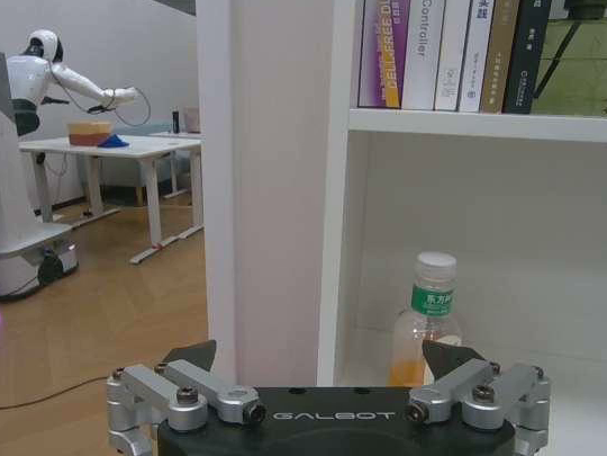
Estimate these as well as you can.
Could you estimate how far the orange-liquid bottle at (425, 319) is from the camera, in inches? roughly 17.8 inches
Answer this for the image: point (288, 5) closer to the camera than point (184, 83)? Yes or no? yes
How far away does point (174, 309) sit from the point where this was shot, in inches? roughly 91.0 inches
